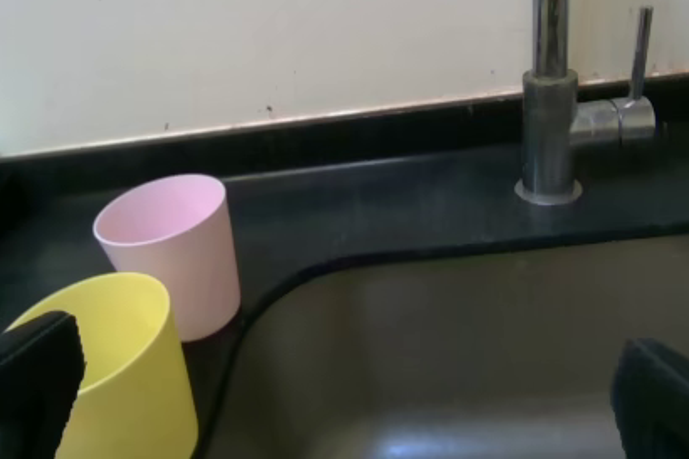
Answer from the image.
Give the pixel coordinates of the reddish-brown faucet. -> not visible
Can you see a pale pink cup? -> yes
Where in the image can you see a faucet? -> (550, 56)
